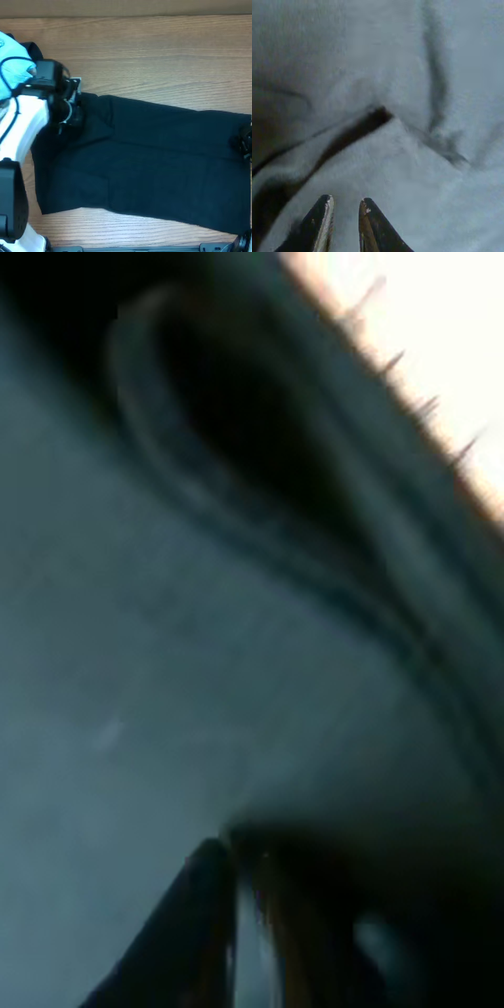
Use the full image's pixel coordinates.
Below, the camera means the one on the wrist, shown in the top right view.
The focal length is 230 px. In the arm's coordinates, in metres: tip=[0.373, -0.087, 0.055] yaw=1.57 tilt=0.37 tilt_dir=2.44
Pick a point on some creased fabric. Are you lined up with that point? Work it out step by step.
Creased fabric: at (459, 83)
Where the gripper would land: (325, 160)
Offset right in the image ≈ 0.104 m
Offset up in the image ≈ 0.052 m
Image right, in the arm's axes = (cos(yaw), sin(yaw)) = (cos(1.57), sin(1.57)) = (0.001, 1.000)
Image up, in the arm's axes = (-sin(yaw), cos(yaw)) = (-1.000, 0.001)
Move = offset right × image right + offset up × image up = 0.104 × (0.001, 1.000) + 0.052 × (-1.000, 0.001) = (-0.052, 0.104) m
New position = tip + move = (0.373, -0.087) + (-0.052, 0.104) = (0.321, 0.017) m
Distance to move = √((-0.052)² + 0.104²) = 0.116 m
Lined up (within 0.02 m)? 0.116 ≥ 0.02, so no
